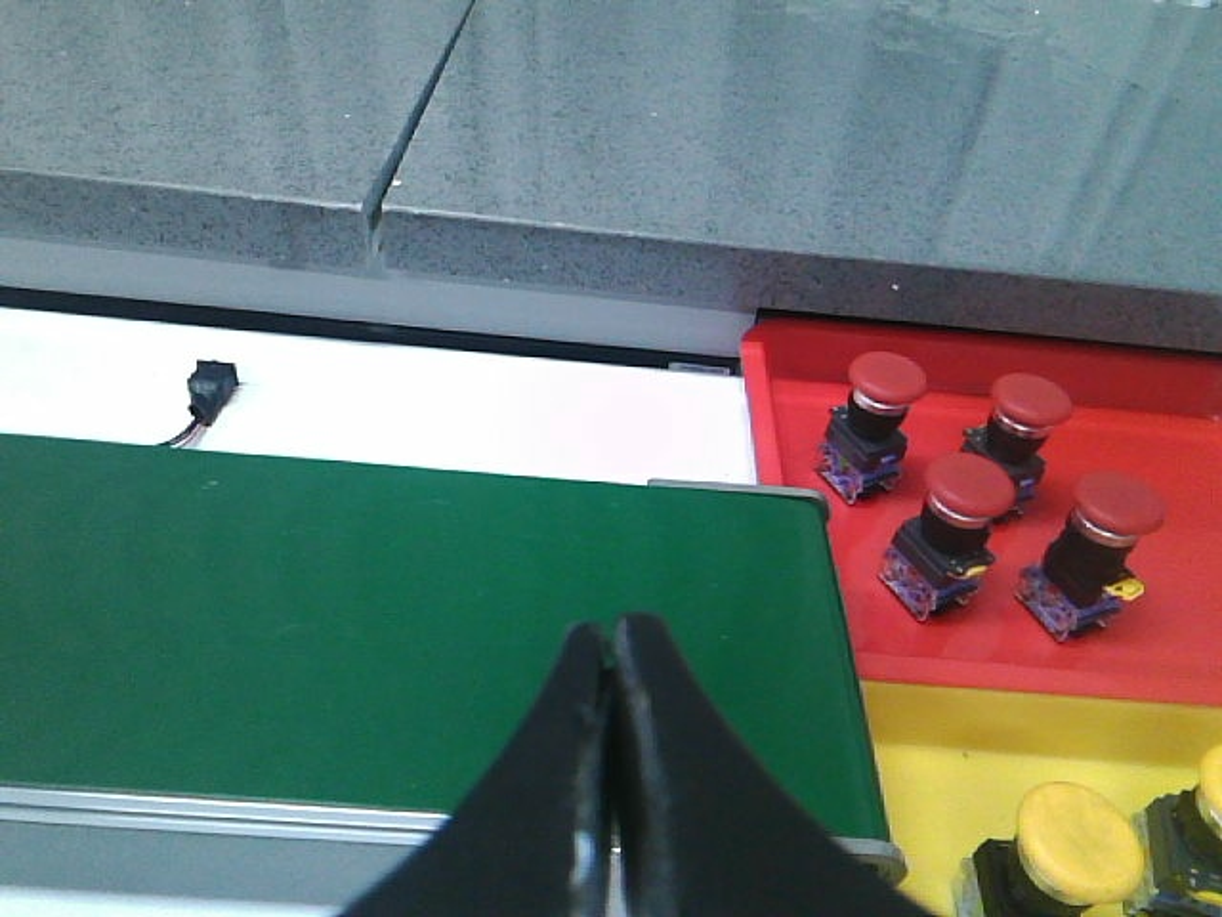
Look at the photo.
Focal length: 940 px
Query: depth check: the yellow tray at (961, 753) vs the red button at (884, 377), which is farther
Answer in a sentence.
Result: Comparing the yellow tray at (961, 753) with the red button at (884, 377), the object at greater depth is the red button.
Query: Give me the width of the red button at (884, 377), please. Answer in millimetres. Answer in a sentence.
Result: In reality, the red button at (884, 377) is 36 millimetres wide.
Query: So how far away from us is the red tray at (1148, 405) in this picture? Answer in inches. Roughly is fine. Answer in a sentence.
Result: In camera coordinates, the red tray at (1148, 405) has a depth of 23 inches.
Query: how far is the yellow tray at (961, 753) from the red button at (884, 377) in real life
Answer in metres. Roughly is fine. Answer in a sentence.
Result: A straight line from the red button at (884, 377) to the yellow tray at (961, 753) would be 0.17 metres long.
